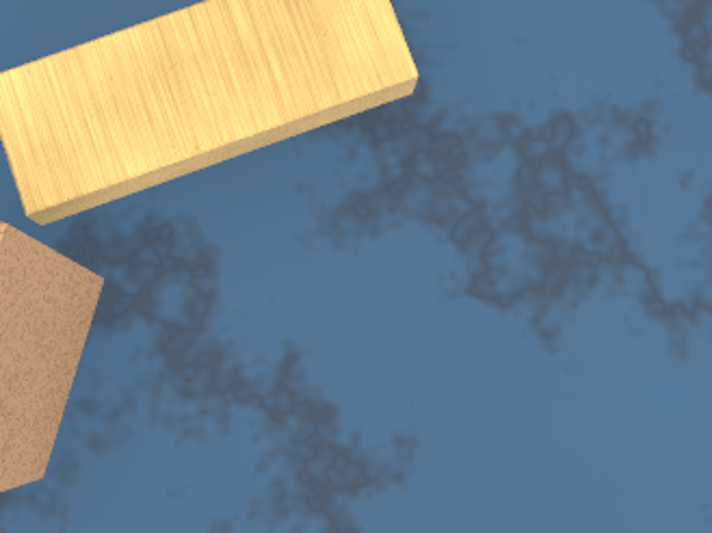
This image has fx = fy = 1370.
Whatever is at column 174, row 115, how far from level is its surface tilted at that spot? 0°
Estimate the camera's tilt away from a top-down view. 6°
